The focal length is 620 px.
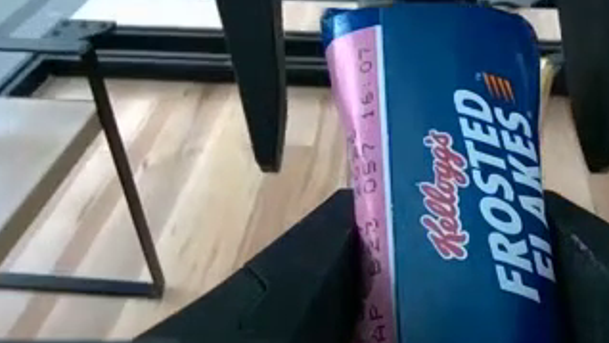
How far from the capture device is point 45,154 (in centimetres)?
30.0

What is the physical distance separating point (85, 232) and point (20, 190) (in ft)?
0.651

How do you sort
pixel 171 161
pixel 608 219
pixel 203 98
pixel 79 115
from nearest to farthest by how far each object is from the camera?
pixel 79 115, pixel 608 219, pixel 171 161, pixel 203 98

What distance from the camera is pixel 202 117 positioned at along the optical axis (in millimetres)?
571

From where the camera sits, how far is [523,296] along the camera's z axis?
0.083 m

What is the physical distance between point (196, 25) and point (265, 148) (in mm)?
606

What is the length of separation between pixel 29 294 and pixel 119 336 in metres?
0.075

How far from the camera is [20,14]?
2753 mm

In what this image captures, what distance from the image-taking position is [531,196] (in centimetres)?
9.0

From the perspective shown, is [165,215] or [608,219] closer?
[608,219]

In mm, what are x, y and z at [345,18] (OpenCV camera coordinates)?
(7, -26, 105)

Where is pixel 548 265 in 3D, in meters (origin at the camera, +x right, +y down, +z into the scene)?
(0.035, 0.014, 0.087)

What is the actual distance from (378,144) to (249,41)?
39mm

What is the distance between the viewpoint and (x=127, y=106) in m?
0.594

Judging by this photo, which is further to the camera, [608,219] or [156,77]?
[156,77]

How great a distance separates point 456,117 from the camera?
9.2cm

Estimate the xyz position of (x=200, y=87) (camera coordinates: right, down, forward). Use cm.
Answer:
(-9.8, -8.2, 61.2)

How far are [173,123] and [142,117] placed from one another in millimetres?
30

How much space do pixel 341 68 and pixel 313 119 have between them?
0.453 metres

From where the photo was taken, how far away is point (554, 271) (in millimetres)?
87

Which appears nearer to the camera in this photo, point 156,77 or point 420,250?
point 420,250

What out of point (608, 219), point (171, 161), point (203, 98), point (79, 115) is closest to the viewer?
point (79, 115)

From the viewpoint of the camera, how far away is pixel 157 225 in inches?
18.59
